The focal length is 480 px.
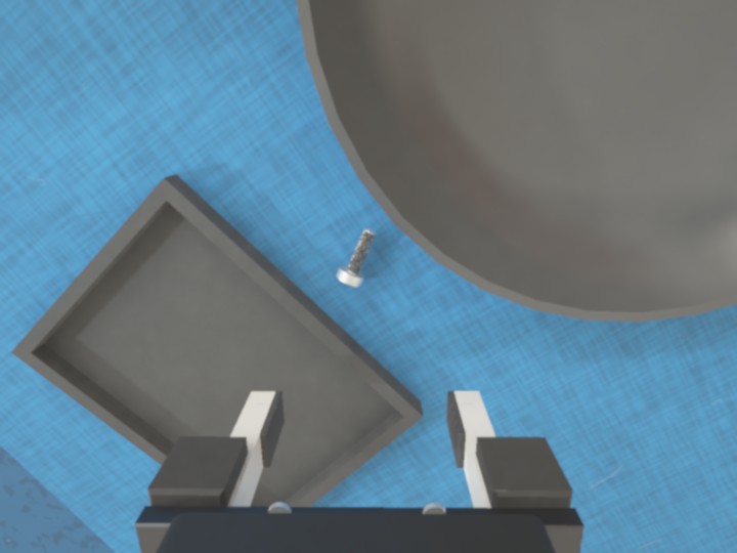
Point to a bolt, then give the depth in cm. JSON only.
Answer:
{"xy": [356, 260], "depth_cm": 16.8}

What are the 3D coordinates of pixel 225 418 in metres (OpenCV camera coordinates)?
(-0.058, 0.057, 0.194)

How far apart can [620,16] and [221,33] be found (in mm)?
123

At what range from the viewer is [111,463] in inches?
8.08

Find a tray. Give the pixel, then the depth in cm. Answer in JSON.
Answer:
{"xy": [211, 344], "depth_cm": 18.3}

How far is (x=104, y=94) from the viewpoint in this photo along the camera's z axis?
0.158 meters

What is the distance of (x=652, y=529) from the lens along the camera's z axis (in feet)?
0.700

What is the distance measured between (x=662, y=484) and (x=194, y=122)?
0.777 ft

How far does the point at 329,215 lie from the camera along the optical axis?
6.68 inches

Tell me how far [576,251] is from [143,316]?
15.5 centimetres

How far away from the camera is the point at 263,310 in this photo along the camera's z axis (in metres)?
0.178

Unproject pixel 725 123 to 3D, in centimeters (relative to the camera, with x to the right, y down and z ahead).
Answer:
(11.4, -4.9, 15.2)

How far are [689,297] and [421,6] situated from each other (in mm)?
116

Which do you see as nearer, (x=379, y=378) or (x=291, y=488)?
(x=379, y=378)

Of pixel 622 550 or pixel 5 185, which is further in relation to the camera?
pixel 622 550

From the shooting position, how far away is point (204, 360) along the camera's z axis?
0.608 ft

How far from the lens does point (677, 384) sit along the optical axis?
0.190m

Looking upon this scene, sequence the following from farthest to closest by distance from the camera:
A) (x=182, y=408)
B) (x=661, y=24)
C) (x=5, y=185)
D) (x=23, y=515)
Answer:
(x=23, y=515), (x=182, y=408), (x=5, y=185), (x=661, y=24)

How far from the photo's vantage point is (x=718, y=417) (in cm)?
19.4
